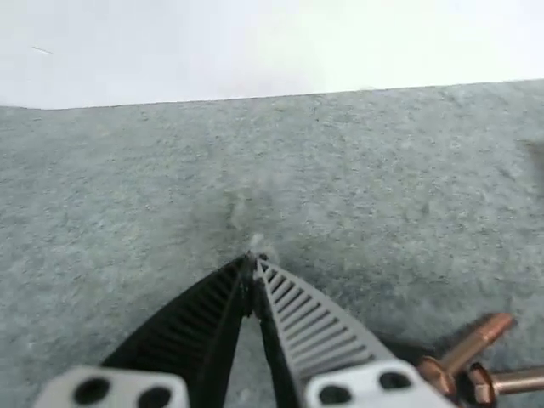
### what is distance of the point at (289,154) to the camera
Answer in cm.
36.2 centimeters

### ok so the point at (58,116) and the point at (25,369), which one is further away from the camera in this shot
the point at (58,116)

### Which object has the greater depth, the point at (113,246) or the point at (373,353)?
the point at (113,246)

